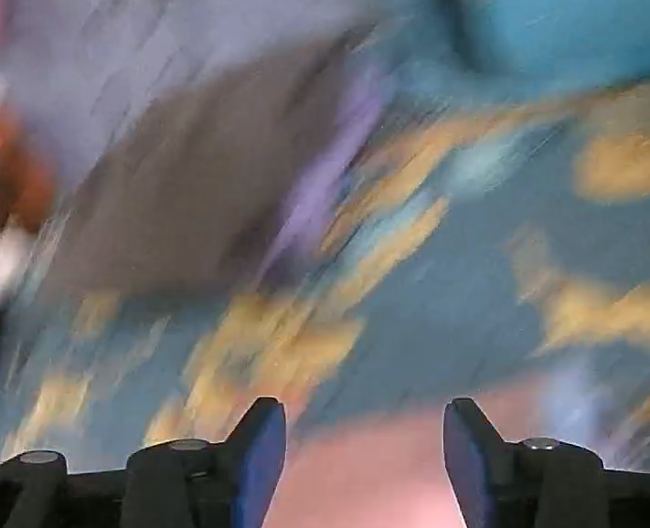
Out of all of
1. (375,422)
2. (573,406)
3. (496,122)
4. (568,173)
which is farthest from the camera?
(496,122)

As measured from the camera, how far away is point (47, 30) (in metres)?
0.788

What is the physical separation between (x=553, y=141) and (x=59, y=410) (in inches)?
16.04

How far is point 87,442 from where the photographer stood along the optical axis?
0.437 metres

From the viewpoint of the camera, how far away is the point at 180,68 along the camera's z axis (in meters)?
0.738

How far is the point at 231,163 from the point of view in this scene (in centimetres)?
42.5

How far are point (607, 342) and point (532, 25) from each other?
0.777ft

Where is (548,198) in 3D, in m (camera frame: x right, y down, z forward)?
(0.129, -0.038, 0.375)

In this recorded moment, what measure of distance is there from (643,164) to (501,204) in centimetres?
8.8

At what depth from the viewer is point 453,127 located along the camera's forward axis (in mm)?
476

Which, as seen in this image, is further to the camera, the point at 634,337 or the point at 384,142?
the point at 384,142

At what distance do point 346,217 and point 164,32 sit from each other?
0.399 metres

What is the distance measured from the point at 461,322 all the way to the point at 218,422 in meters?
0.151

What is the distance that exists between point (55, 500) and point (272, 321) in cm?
34.3

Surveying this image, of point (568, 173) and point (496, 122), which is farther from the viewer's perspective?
point (496, 122)

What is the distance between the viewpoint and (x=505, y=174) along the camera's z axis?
0.411m

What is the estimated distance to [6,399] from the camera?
1.823 ft

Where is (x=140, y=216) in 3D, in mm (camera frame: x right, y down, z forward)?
(-123, -32, 438)

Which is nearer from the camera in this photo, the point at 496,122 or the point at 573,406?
the point at 573,406

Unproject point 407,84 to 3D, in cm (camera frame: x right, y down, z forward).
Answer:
(6.4, -14.3, 52.2)

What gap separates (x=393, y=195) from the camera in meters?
0.453

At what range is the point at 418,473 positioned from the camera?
0.936ft

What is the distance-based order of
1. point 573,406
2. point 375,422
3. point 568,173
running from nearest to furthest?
point 573,406, point 375,422, point 568,173
